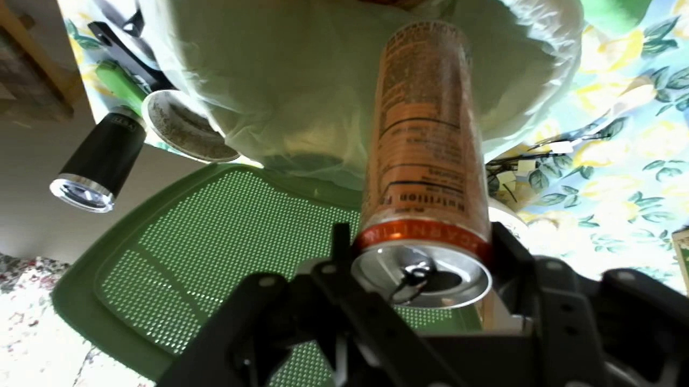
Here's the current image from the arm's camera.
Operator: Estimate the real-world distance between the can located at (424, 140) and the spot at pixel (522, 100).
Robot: about 15 cm
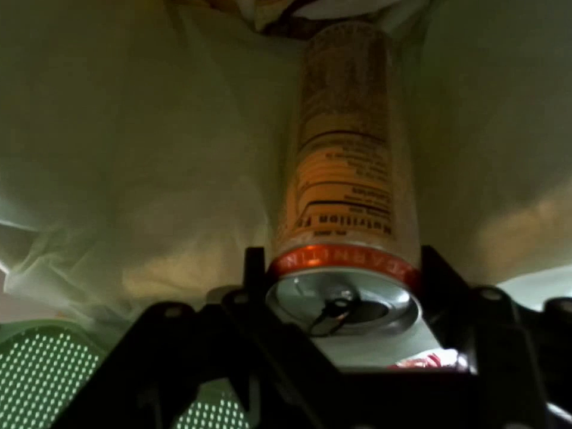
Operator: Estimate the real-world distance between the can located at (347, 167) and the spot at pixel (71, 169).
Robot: about 12 cm
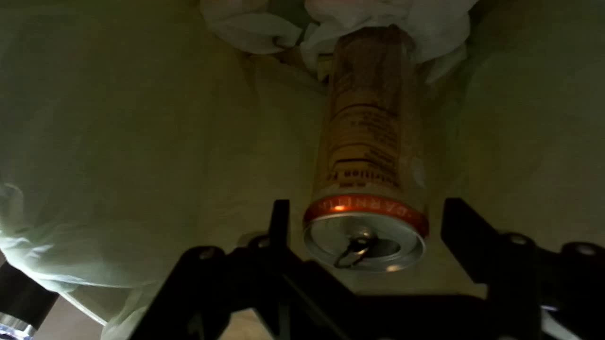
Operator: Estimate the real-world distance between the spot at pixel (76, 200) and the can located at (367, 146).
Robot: about 12 cm
